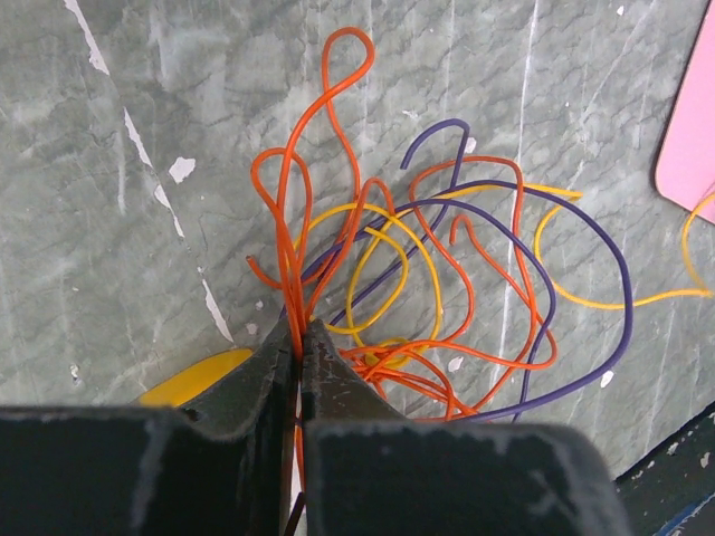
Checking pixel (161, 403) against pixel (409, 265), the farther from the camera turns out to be pixel (409, 265).
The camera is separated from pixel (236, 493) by 2.0 in.
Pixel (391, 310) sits 7.8 in from the camera.
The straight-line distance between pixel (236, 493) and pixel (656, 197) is 10.7 in.
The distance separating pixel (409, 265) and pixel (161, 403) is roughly 4.2 in.
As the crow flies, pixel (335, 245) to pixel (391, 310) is 1.6 in.
